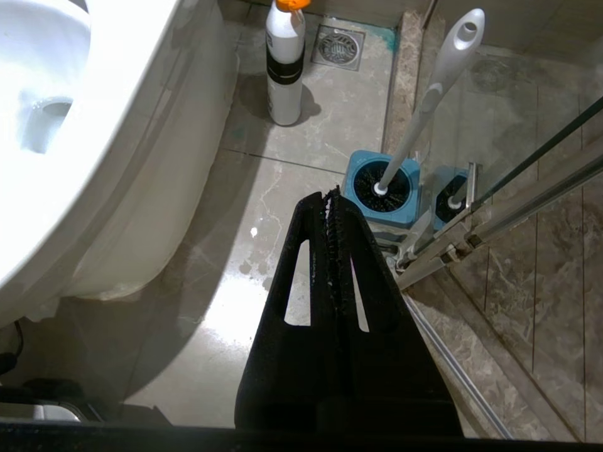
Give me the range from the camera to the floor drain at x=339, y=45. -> 83.6 cm
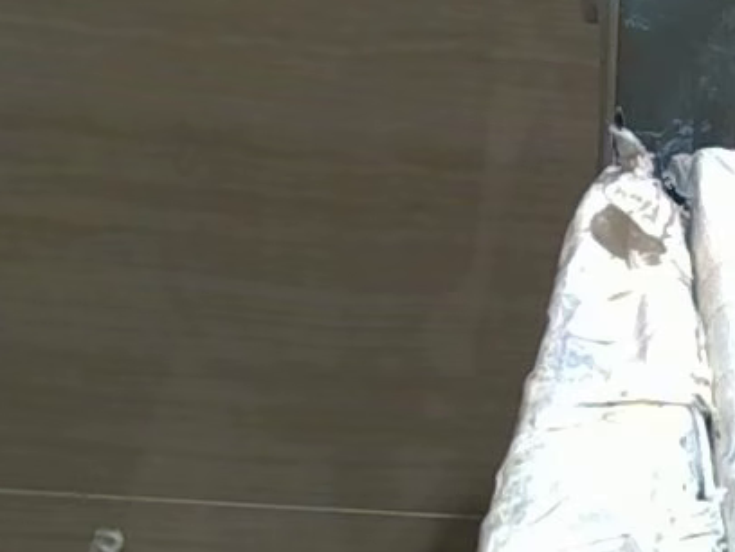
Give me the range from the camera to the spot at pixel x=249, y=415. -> 51.7 cm
